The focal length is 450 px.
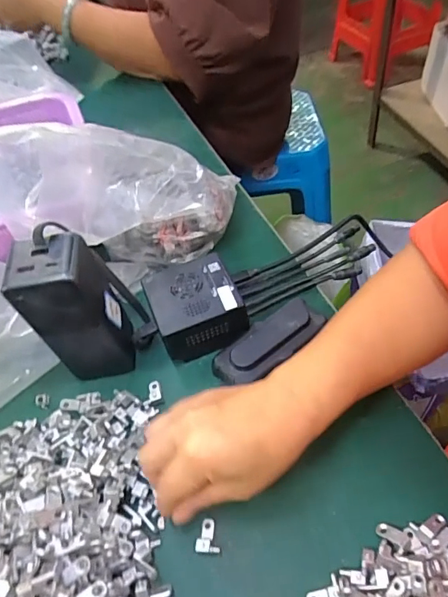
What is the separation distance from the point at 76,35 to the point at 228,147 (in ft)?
0.967

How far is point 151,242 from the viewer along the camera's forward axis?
464 millimetres

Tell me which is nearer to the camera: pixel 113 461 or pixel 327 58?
pixel 113 461

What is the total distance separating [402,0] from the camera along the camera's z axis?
139.3 centimetres

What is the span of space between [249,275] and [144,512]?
230 millimetres

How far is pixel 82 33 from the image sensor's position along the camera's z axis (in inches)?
29.11

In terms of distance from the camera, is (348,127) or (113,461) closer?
(113,461)

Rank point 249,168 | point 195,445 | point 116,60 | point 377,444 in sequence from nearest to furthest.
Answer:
point 195,445
point 377,444
point 116,60
point 249,168

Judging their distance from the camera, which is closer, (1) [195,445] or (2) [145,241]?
(1) [195,445]

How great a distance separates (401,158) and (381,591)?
145.9 centimetres

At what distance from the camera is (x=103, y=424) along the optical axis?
0.365 m

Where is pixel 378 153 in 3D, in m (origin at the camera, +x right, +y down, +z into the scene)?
(0.527, -0.486, 1.524)

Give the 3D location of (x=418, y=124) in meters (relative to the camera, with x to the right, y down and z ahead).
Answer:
(0.552, -0.488, 1.267)

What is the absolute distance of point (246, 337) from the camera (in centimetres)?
38.9

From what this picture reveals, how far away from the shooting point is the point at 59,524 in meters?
0.301

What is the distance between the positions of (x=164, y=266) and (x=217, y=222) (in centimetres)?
7.2

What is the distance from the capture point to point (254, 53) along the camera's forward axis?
680mm

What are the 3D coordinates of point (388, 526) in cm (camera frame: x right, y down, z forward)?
(11.7, 16.3, 29.5)

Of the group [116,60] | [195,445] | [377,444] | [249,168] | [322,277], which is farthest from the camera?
[249,168]

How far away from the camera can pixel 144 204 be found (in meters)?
0.413

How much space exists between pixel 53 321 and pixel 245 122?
62.3cm

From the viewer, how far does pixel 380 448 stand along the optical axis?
0.335 meters

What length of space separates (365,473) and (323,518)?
1.92 inches
